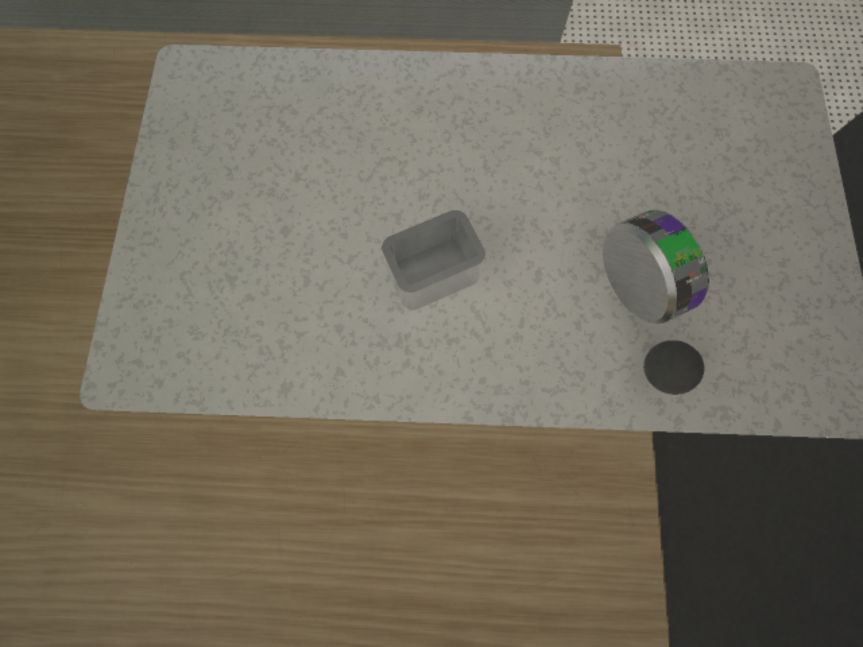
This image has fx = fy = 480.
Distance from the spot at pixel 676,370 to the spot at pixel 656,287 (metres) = 0.064
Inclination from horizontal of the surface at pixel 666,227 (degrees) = 23
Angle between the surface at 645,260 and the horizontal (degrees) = 90
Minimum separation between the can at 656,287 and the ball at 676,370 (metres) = 0.015
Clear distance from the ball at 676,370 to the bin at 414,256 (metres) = 0.148
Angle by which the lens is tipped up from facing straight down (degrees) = 15
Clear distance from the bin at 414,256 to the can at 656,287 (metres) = 0.100
